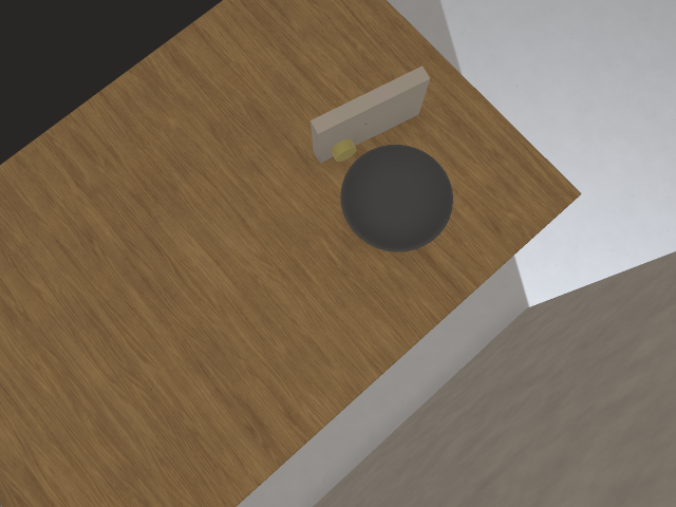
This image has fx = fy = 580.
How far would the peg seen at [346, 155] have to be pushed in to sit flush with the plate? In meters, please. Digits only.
0.02
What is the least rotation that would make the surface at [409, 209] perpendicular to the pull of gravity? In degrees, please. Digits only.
0
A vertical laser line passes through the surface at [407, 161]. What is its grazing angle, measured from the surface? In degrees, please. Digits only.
35
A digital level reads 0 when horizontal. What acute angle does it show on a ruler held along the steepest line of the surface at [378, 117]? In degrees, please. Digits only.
90
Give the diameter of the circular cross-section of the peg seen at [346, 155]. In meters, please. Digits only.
0.04
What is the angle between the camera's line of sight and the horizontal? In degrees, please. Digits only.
78
